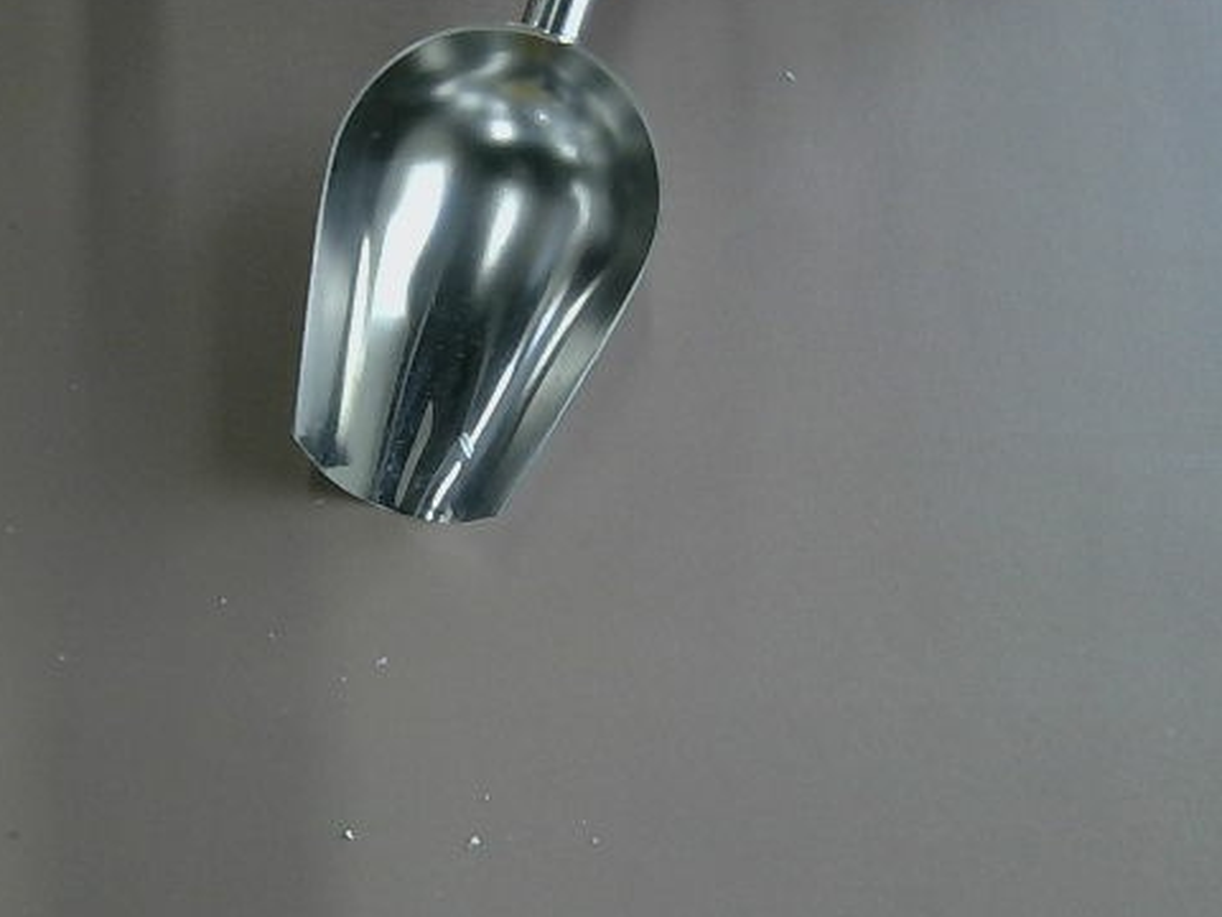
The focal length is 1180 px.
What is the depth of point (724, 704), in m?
0.371
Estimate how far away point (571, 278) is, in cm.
34.5
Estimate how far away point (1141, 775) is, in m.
0.369
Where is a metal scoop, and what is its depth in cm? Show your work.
Position in the image: (490, 187)
Edges: (333, 148), (657, 200)
Apparent size = √((657 - 333)² + (200 - 148)²) = 328 px
True size ≈ 9.3 cm
Distance from the camera = focal length · true size / apparent size = 1180 · 9.3 / 328 = 33.5 cm
